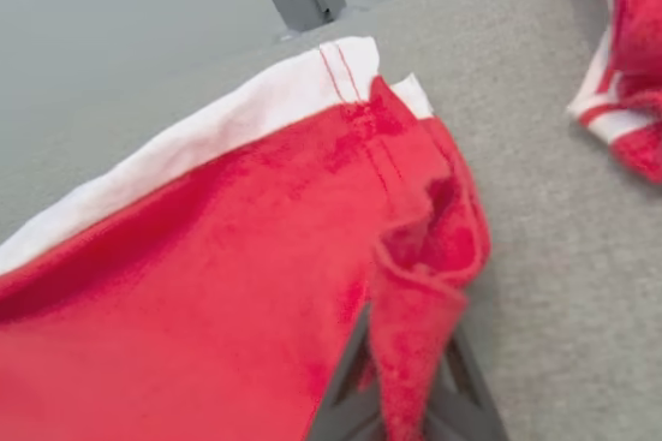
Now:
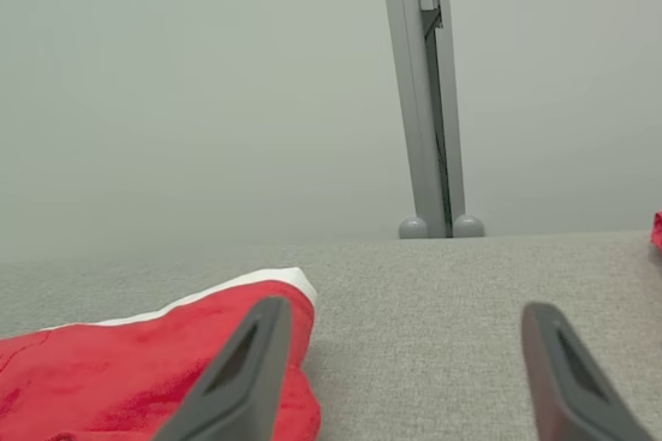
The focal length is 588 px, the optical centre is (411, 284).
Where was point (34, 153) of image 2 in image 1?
out of view
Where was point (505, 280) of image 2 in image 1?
hidden
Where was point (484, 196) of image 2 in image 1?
out of view
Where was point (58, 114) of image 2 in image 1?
out of view
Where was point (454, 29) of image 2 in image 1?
out of view
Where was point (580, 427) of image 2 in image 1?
on the gripper
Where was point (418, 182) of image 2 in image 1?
out of view
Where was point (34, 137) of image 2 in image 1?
out of view
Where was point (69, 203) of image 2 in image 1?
out of view
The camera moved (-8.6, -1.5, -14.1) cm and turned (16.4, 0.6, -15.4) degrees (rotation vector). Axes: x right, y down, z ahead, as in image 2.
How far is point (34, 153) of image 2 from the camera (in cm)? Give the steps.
Same point in image 1: out of view, so can't triangulate
Estimated depth ≈ 80.3 cm
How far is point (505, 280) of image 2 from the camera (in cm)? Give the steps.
Same point in image 1: hidden, so can't triangulate
Estimated depth ≈ 38.7 cm
